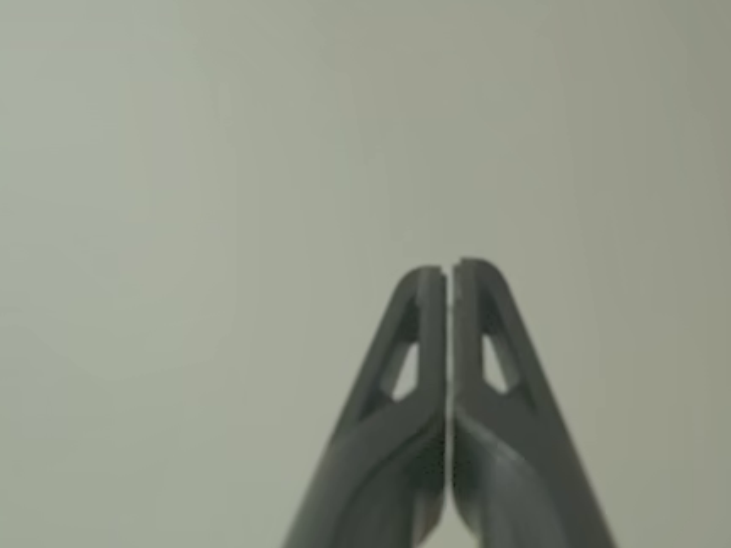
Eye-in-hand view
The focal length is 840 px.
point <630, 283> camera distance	75.0 centimetres
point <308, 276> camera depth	77.7 centimetres
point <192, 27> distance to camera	71.5 centimetres
